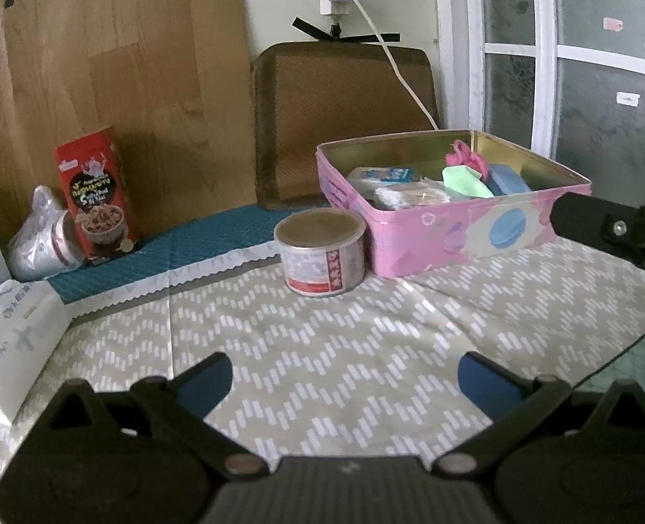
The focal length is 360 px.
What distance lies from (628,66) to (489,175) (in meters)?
0.287

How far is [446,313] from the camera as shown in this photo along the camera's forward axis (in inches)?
11.03

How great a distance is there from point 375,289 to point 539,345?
0.506 feet

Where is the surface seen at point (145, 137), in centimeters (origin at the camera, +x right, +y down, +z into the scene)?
(-29.0, -20.1, 51.1)

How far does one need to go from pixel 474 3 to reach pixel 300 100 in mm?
424

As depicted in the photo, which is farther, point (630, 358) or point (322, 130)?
point (322, 130)

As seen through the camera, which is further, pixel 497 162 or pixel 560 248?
pixel 497 162

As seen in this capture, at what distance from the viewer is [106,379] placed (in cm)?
25.7

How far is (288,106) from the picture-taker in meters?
0.568

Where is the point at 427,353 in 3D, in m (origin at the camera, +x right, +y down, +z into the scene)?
(0.078, 0.069, 0.255)

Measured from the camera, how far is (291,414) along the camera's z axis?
22.5 cm

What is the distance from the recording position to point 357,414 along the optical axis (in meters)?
0.219

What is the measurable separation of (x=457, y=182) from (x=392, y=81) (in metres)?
0.289

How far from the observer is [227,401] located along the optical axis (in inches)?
9.30

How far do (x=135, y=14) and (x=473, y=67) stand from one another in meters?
0.647

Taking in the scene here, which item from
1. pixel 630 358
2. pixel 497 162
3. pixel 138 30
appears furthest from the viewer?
pixel 497 162

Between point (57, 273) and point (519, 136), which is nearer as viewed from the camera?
point (57, 273)

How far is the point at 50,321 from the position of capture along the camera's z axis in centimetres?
29.4

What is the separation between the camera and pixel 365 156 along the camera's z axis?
577mm

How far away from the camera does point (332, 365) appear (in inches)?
10.12

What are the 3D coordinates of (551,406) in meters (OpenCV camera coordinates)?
(0.053, 0.034, 0.066)

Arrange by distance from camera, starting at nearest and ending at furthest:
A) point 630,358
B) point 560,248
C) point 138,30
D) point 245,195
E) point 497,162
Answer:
1. point 630,358
2. point 560,248
3. point 138,30
4. point 497,162
5. point 245,195

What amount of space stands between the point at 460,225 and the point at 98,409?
1.057 ft
